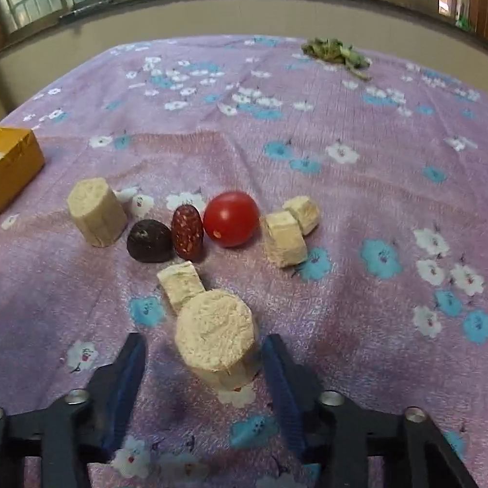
Comparing the similar pale chunk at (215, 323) with the dark fruit at (150, 244), which is smaller in real life? Answer: dark fruit
To end up at the similar pale chunk, should the purple flowered cloth at (422, 297) be nudged left or right? Answer: left
Which horizontal direction should the dark fruit at (150, 244) be moved so that it is in the centre of the image, not off to one side? Answer: right
Is the red tomato at (231, 218) slimmer than 0.6 in? Answer: No.
The red tomato at (231, 218) is fixed in place; which horizontal direction should the dark fruit at (150, 244) be shifted to reach it? Answer: right
Assuming the purple flowered cloth at (422, 297) stays put, should the red tomato at (231, 218) be carried down or up in the picture to reach it? Answer: down
Which direction on screen, down or up, brings the red tomato at (231, 218) to the similar pale chunk? Answer: down
